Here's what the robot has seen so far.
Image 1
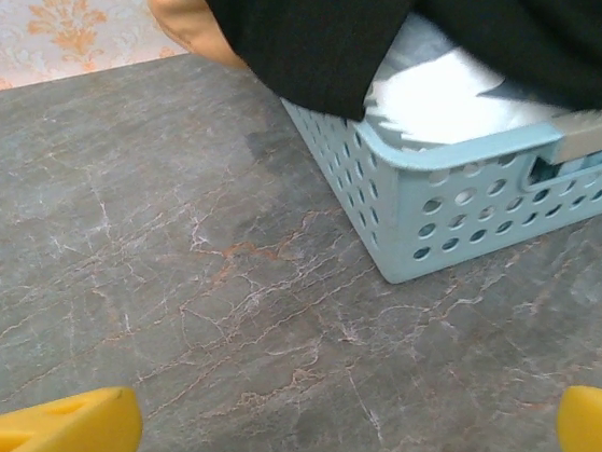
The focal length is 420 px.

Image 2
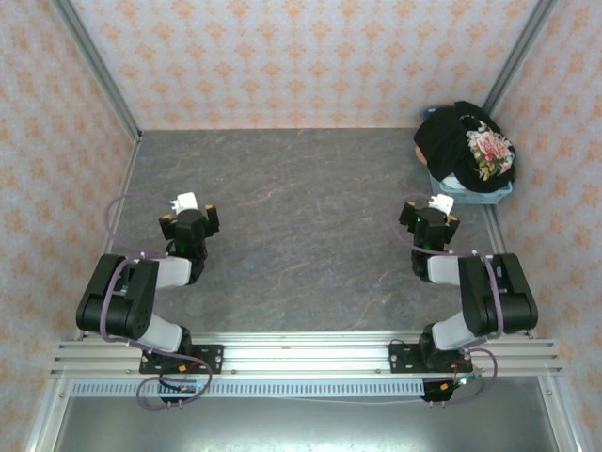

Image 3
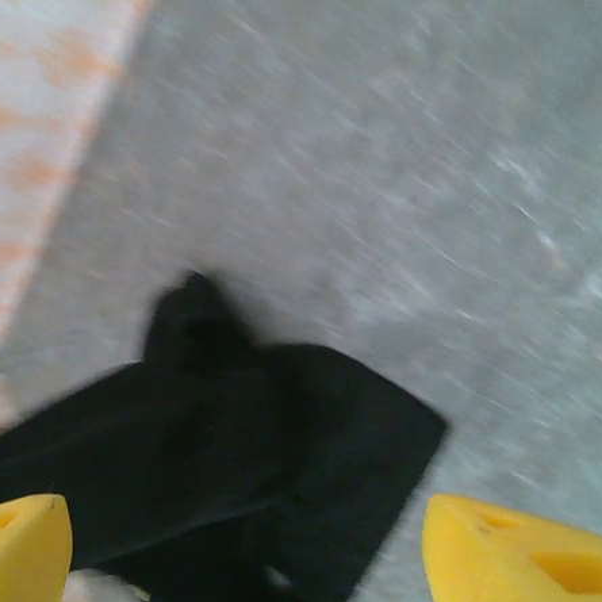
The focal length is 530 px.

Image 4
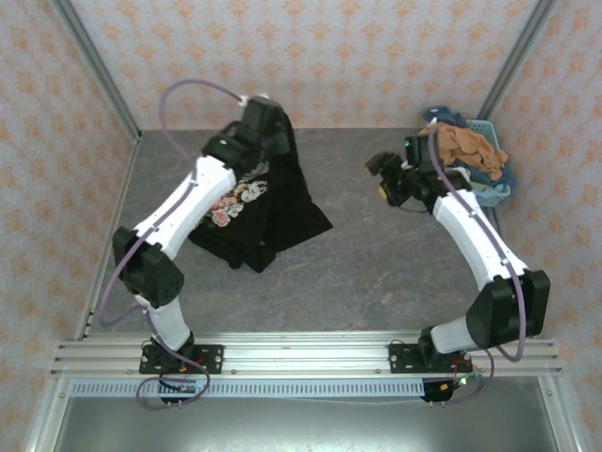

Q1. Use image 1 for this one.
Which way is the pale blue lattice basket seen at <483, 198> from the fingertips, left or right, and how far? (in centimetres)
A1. My estimate is 5.5 centimetres right.

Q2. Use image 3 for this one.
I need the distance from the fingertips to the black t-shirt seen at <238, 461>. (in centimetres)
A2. Distance is 23.0 centimetres.

